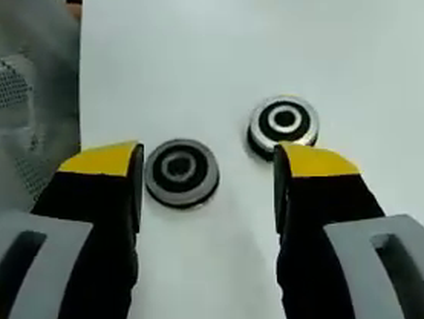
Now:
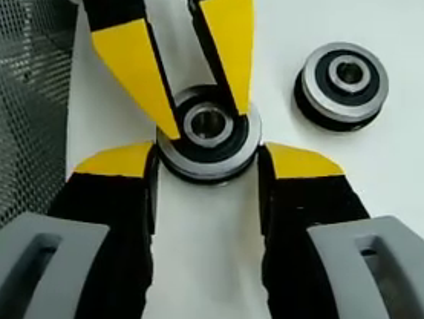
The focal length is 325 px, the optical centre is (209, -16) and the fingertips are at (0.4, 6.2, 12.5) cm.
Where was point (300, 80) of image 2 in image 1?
[250, 128]
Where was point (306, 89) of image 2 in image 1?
[253, 135]
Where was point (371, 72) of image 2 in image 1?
[302, 116]
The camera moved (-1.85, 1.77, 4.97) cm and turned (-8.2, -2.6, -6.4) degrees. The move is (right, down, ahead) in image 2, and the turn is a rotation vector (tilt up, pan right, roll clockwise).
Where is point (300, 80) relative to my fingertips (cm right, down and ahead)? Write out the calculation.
Same point in image 1: (250, 128)
Lens distortion: too large to triangulate
Depth by eye ≈ 14.1 cm
Right of the camera ≈ 4.2 cm
Down from the camera ≈ 4.4 cm
Offset = (right, down, depth) - fingertips = (4.2, 4.4, 14.1) - (0.4, 6.2, 12.5) = (3.8, -1.8, 1.6) cm
Between the fingers? no
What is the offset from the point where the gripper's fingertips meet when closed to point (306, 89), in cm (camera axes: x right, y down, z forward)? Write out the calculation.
Same point in image 1: (253, 135)
Lens distortion: too large to triangulate
Depth by eye ≈ 13.1 cm
Right of the camera ≈ 4.2 cm
Down from the camera ≈ 4.5 cm
Offset = (right, down, depth) - fingertips = (4.2, 4.5, 13.1) - (0.4, 6.2, 12.5) = (3.8, -1.7, 0.6) cm
Between the fingers? maybe
